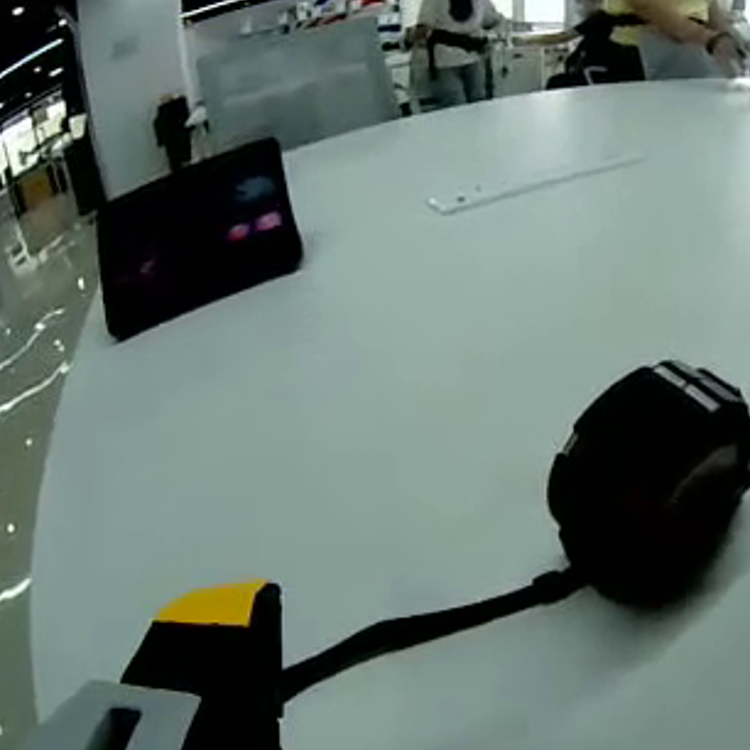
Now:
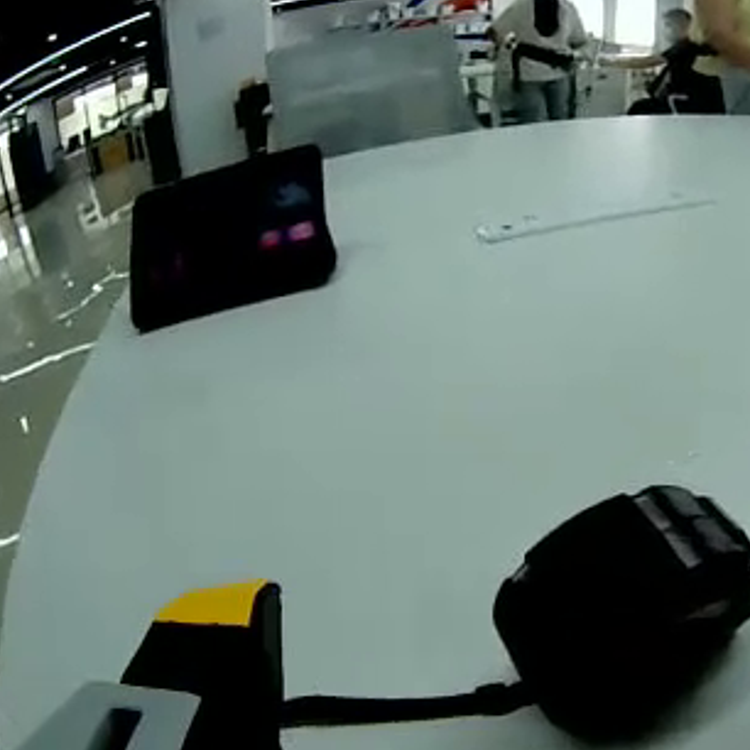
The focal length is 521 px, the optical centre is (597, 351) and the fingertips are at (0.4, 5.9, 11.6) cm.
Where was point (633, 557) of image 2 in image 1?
[664, 410]
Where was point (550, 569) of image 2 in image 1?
[598, 433]
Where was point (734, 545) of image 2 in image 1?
[736, 397]
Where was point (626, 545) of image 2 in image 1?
[656, 403]
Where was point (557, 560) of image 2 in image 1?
[602, 424]
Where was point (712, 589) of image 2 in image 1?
[725, 434]
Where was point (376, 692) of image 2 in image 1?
[441, 606]
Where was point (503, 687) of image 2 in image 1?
[557, 574]
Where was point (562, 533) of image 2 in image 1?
[600, 402]
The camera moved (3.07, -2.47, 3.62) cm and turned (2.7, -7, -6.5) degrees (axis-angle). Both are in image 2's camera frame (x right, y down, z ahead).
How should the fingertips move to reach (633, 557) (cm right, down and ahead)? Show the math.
Same point in image 1: (664, 410)
Lens distortion: too large to triangulate
Depth by eye: about 13.1 cm
Right of the camera: about 1.0 cm
Down from the camera: about 5.5 cm
Offset = (right, down, depth) - fingertips = (1.0, 5.5, 13.1) - (0.4, 5.9, 11.6) = (0.6, -0.4, 1.5) cm
Between the fingers? no
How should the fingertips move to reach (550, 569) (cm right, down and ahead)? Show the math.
Same point in image 1: (598, 433)
Lens distortion: too large to triangulate
Depth by eye: about 13.5 cm
Right of the camera: about -1.3 cm
Down from the camera: about 6.0 cm
Offset = (right, down, depth) - fingertips = (-1.3, 6.0, 13.5) - (0.4, 5.9, 11.6) = (-1.7, 0.1, 1.9) cm
Between the fingers? no
